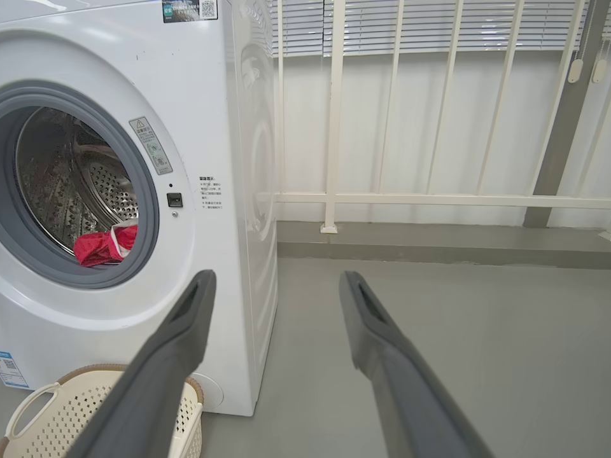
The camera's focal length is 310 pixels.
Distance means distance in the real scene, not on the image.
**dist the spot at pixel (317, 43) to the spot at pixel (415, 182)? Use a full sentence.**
The direct distance between the spot at pixel (317, 43) and the spot at pixel (415, 182) works out to 0.71 metres.

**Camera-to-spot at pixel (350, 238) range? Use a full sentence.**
Measured from the camera, the spot at pixel (350, 238) is 1.40 metres away.

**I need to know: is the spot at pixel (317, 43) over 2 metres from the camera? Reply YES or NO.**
NO

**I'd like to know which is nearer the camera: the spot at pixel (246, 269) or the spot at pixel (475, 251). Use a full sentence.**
Of the spot at pixel (246, 269) and the spot at pixel (475, 251), the one in front from the camera's view is the spot at pixel (246, 269).

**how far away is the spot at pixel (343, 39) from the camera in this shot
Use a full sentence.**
Looking through the camera, the spot at pixel (343, 39) is about 1.20 metres away.

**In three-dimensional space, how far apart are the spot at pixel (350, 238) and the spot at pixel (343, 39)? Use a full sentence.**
The Euclidean distance from the spot at pixel (350, 238) to the spot at pixel (343, 39) measures 0.76 metres.

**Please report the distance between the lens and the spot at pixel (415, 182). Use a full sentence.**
Seen from the camera, the spot at pixel (415, 182) lies at a depth of 1.47 metres.

